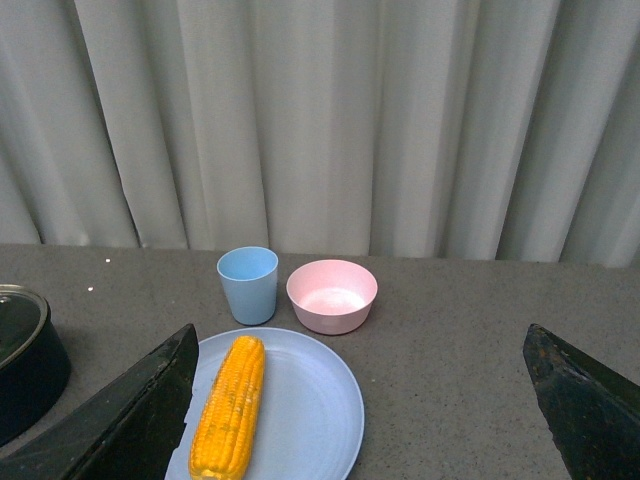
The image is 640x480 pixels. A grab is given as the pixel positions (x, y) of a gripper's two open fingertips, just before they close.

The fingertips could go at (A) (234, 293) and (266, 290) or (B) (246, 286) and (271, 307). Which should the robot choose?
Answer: B

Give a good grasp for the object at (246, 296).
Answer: [[220, 301], [284, 285]]

